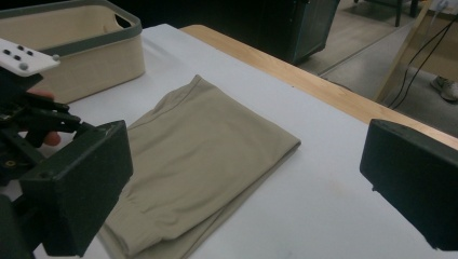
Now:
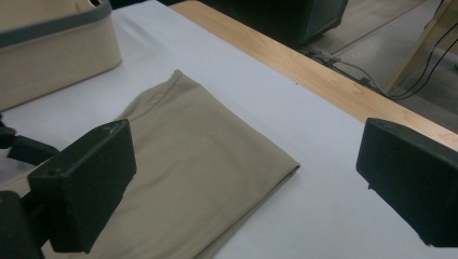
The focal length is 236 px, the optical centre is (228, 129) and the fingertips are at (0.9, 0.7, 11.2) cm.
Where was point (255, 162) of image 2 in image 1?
[266, 140]
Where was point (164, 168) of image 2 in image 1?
[192, 147]
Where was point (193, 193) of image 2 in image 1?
[218, 164]
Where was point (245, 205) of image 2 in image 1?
[260, 169]
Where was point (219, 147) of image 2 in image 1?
[236, 130]
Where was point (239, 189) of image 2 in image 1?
[254, 159]
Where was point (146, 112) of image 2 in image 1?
[173, 107]
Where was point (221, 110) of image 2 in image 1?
[236, 104]
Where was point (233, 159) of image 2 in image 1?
[248, 138]
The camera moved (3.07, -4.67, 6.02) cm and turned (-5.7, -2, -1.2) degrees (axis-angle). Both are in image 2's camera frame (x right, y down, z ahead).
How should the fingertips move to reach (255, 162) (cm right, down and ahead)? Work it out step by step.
In image 1: (266, 140)
Lens distortion: small
With the camera's turn undone = (266, 140) rotated by (5.7, 2, 1.2) degrees = (275, 117)
Shift in y = 117 - 162 = -45 px
Pixels from centre = 117 - 129 = -12 px
Depth = (focal length * move down - pixels from centre * move ahead) / shift = (236 * (-4.67) - (-12) * 6.02) / (-45) = (-1102.12 - (-72.24)) / (-45) = -1029.88 / (-45) = 22.9 cm
Right of the camera = (x - centre x) * depth / focal length = (255 - 228) * 22.9 / 236 = 2.6 cm
Down from the camera = (y - centre y) * depth / focal length = (162 - 129) * 22.9 / 236 = 3.2 cm
Offset = (right, down, depth) - fingertips = (2.6, 3.2, 22.9) - (0.9, 0.7, 11.2) = (1.7, 2.5, 11.7) cm
Between the fingers? no
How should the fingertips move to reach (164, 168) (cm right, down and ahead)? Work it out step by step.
In image 1: (192, 147)
Lens distortion: small
With the camera's turn undone = (192, 147) rotated by (5.7, 2, 1.2) degrees = (200, 123)
Shift in y = 123 - 168 = -45 px
Pixels from centre = 123 - 129 = -6 px
Depth = (focal length * move down - pixels from centre * move ahead) / shift = (236 * (-4.67) - (-6) * 6.02) / (-45) = (-1102.12 - (-36.12)) / (-45) = -1066 / (-45) = 23.7 cm
Right of the camera = (x - centre x) * depth / focal length = (164 - 228) * 23.7 / 236 = -6.4 cm
Down from the camera = (y - centre y) * depth / focal length = (168 - 129) * 23.7 / 236 = 3.9 cm
Offset = (right, down, depth) - fingertips = (-6.4, 3.9, 23.7) - (0.9, 0.7, 11.2) = (-7.3, 3.2, 12.5) cm
Between the fingers? no
